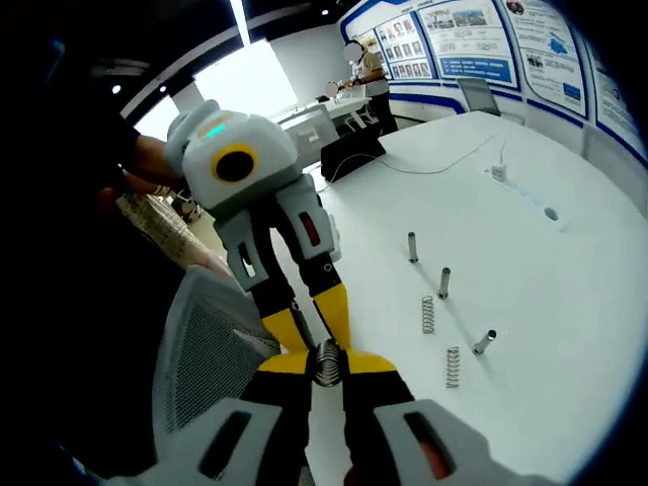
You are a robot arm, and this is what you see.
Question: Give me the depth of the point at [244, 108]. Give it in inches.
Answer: The point at [244, 108] sits about 130.0 inches away.

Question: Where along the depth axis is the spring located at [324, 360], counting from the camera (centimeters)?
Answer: I'd say 10.7 centimeters.

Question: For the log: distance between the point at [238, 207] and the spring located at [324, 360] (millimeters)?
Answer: Roughly 116 millimeters in a straight line.

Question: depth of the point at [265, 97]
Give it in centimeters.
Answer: About 327.1 centimeters.

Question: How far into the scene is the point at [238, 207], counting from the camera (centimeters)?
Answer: Maybe 14.0 centimeters.

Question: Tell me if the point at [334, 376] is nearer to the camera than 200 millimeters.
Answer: Yes.

